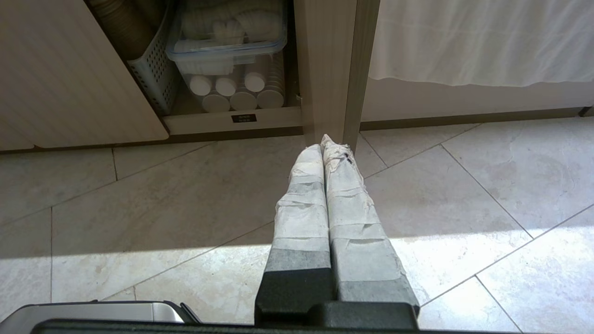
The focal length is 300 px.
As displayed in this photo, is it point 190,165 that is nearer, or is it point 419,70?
point 419,70

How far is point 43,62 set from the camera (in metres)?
0.655

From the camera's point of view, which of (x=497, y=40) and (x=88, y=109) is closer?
(x=497, y=40)

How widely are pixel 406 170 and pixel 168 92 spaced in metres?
0.736

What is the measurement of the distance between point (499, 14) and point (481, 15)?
3.8 cm

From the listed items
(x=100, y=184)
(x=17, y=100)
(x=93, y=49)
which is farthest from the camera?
(x=100, y=184)

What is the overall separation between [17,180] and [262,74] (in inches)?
32.42

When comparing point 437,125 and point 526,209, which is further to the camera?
point 437,125

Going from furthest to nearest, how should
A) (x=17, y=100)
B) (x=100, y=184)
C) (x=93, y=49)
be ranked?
(x=100, y=184)
(x=17, y=100)
(x=93, y=49)

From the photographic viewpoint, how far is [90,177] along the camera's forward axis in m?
0.890

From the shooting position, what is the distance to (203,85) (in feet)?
2.636

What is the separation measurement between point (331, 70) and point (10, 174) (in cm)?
111.4

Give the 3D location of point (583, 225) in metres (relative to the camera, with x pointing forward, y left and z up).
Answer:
(0.724, -0.705, -0.142)

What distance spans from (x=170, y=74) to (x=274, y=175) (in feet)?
1.445

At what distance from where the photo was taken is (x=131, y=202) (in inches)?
32.84

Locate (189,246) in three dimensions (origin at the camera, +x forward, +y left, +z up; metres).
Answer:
(0.750, 0.274, -0.198)

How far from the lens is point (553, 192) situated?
77.9 centimetres

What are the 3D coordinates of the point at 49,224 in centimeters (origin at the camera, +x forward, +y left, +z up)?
(81.2, 68.3, -15.5)

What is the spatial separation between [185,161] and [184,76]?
0.257 meters

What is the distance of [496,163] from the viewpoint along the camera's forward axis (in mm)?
840

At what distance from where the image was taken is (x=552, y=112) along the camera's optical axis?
0.906m

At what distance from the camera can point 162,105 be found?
87.9cm

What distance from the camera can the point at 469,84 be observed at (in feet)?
2.489
